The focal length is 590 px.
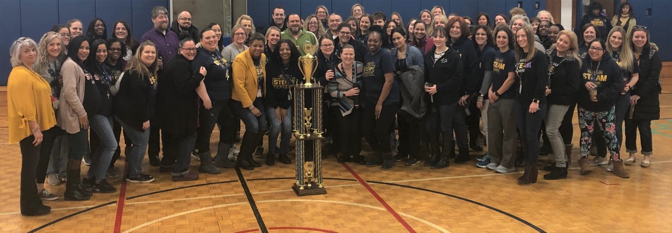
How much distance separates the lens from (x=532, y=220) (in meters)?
4.88

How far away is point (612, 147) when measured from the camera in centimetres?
634

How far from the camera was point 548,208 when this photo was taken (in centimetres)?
523

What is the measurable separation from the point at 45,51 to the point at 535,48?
4575 mm

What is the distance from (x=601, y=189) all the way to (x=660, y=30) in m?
10.5

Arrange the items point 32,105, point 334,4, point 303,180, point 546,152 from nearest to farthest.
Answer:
point 32,105 < point 303,180 < point 546,152 < point 334,4

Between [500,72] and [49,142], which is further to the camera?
[500,72]

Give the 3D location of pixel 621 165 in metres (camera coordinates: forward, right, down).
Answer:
(6.32, 3.06, 0.53)

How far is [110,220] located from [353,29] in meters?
4.21

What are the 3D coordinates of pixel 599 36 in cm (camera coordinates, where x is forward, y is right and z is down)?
(695, 310, -95)

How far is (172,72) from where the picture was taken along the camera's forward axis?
19.5 feet

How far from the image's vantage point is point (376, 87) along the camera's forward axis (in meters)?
6.61

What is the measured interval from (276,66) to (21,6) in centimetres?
715

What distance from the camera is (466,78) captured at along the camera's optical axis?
6777 mm

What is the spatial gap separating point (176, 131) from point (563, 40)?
158 inches

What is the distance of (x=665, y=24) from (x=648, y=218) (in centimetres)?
1145

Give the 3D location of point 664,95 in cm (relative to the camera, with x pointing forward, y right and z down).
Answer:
(1308, 728, -47)

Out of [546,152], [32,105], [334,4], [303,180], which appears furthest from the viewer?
[334,4]

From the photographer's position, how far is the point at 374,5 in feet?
42.9

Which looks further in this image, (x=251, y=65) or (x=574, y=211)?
(x=251, y=65)

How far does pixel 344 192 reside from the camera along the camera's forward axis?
5727mm

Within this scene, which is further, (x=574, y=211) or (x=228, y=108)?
(x=228, y=108)

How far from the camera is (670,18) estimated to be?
572 inches
